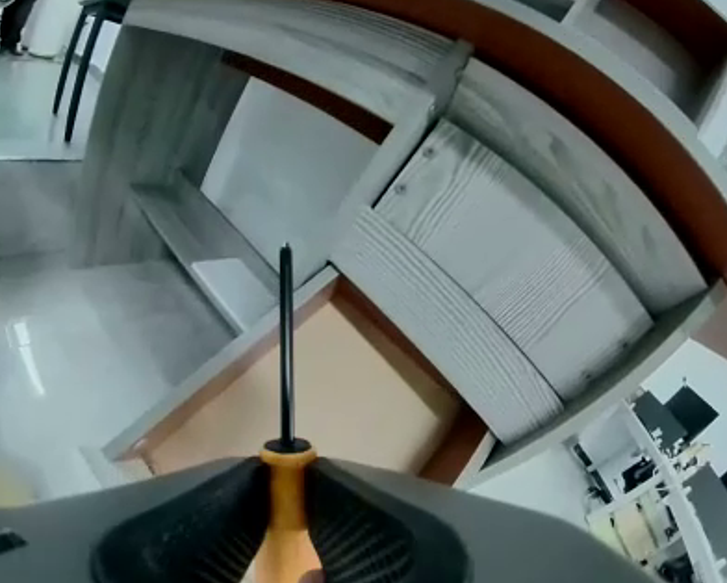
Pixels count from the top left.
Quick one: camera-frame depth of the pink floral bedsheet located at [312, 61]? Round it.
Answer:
This image doesn't seem to have a pink floral bedsheet in it.
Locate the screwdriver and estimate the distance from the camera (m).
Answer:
[286, 548], 0.08 m
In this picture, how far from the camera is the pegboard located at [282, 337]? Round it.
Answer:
The camera can't see the pegboard from here.
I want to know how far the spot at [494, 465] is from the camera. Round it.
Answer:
That's 0.18 m.
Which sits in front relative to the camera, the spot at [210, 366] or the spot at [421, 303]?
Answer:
The spot at [210, 366] is closest.
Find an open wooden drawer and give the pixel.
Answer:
[325, 401]
